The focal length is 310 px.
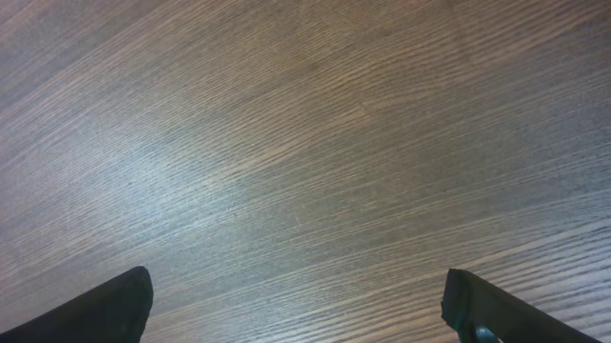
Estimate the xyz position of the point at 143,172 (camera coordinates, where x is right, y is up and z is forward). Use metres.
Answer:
(-0.135, -0.002, 0.262)

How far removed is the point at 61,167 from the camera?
0.915 feet

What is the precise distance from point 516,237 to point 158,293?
0.937 feet

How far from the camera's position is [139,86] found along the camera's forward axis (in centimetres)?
25.5

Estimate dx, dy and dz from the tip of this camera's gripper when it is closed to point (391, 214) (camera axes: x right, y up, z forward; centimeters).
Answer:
(6.4, 0.3, 12.8)

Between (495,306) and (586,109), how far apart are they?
0.192m

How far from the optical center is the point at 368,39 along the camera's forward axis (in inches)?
8.46

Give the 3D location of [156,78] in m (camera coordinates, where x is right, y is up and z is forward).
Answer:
(-0.119, 0.075, 0.251)

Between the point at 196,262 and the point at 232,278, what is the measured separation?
0.034 m

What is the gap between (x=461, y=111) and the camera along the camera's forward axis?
0.207 metres

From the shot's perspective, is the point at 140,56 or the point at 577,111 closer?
the point at 577,111

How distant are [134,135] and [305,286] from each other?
0.619 ft

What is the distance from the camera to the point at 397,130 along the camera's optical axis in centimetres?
21.7

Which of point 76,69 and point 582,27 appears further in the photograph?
point 76,69

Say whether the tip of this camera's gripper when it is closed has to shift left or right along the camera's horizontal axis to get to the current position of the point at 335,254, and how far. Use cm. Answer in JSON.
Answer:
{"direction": "right", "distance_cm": 2.5}

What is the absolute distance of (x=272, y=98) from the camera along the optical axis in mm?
233

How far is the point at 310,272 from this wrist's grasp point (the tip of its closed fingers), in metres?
0.151

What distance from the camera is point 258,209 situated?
0.243 metres

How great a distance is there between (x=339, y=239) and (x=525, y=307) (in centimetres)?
16.7

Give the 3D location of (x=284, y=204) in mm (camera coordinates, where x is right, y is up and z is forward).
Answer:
(-14, -26, 238)

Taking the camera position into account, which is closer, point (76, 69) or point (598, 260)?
point (598, 260)

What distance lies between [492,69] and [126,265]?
1.074 ft

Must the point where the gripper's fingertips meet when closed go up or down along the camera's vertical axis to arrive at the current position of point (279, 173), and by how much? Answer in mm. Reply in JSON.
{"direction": "up", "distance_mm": 32}

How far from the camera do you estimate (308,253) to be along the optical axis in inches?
9.38

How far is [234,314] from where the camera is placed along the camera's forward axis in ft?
0.841
